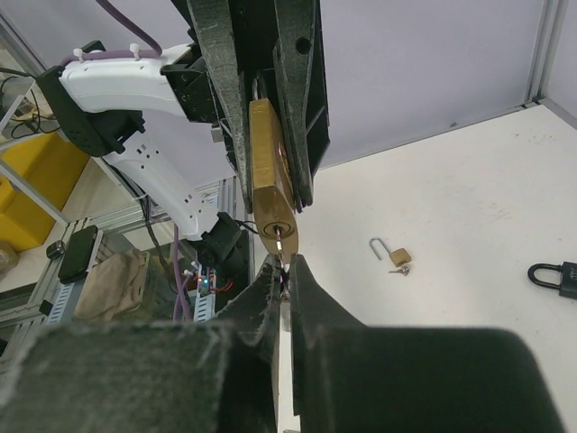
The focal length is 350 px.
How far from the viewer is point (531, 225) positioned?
0.60m

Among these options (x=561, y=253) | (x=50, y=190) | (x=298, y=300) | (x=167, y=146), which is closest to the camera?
(x=298, y=300)

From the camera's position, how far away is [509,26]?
0.73 meters

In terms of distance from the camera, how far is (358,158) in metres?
0.85

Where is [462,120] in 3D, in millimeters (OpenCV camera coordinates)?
(443, -252, 892)

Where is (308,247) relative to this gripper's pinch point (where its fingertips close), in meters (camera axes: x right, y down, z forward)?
(0.039, 0.040, 0.554)

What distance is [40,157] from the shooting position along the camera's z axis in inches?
99.48

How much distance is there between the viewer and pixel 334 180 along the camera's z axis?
81.5 centimetres

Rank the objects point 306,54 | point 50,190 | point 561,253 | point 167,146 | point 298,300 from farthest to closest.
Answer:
1. point 50,190
2. point 167,146
3. point 561,253
4. point 306,54
5. point 298,300

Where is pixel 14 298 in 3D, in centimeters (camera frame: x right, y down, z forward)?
(-164.9, 47.5, 208.2)

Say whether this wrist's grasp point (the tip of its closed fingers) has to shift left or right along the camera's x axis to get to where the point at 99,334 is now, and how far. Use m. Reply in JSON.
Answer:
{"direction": "left", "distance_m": 0.017}

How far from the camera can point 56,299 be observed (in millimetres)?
822

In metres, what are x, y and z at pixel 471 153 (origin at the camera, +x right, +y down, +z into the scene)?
(0.390, -0.139, 0.746)

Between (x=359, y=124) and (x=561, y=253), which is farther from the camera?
(x=359, y=124)

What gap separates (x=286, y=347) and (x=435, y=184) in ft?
2.38

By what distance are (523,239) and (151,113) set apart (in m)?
0.79

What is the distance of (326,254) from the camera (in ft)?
2.23

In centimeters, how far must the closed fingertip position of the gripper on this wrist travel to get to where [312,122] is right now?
8.6

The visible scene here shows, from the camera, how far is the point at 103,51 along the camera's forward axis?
406mm

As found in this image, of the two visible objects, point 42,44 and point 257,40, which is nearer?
point 257,40

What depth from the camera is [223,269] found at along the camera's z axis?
2.214ft

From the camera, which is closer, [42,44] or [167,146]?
[42,44]

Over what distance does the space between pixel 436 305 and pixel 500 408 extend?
1.887 feet

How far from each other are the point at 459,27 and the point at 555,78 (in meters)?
0.25

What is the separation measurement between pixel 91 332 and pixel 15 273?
2.84 meters

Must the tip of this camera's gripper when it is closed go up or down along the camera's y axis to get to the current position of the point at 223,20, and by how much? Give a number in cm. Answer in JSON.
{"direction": "up", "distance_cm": 11.8}
